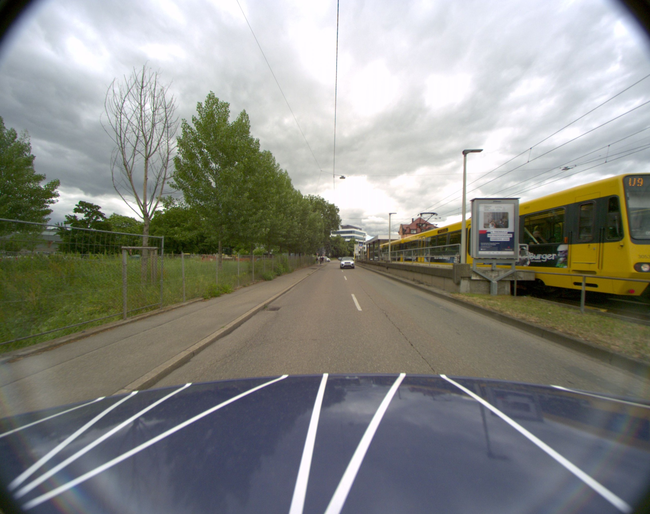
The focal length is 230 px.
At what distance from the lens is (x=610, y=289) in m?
5.72

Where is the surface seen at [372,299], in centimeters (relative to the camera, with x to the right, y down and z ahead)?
(176, 153, 877)

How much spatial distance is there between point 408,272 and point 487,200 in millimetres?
6758

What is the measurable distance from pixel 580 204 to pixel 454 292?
414 centimetres

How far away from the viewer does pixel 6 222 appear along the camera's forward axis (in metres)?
14.3

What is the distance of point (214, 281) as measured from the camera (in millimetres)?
9093

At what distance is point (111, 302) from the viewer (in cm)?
727

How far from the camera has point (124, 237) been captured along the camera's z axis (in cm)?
6416

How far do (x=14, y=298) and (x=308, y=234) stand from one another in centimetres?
2232

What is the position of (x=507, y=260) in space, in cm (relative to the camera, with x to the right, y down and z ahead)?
(593, 4, 748)

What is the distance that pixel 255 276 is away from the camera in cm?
1416

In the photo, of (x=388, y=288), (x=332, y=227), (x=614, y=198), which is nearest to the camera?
(x=614, y=198)

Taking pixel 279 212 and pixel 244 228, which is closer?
pixel 244 228

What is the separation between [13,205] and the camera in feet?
47.1

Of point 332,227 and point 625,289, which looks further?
point 332,227

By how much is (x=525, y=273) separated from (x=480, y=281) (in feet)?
5.32

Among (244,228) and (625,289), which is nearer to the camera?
(625,289)

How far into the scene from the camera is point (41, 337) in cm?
584

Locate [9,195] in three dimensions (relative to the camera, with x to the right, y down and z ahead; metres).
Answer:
(-20.25, -4.08, 14.57)

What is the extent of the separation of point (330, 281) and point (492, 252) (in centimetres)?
973

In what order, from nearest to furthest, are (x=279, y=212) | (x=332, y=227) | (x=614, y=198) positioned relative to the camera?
(x=614, y=198), (x=279, y=212), (x=332, y=227)

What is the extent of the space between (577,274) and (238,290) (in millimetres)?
12185

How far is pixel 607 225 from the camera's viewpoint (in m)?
5.78
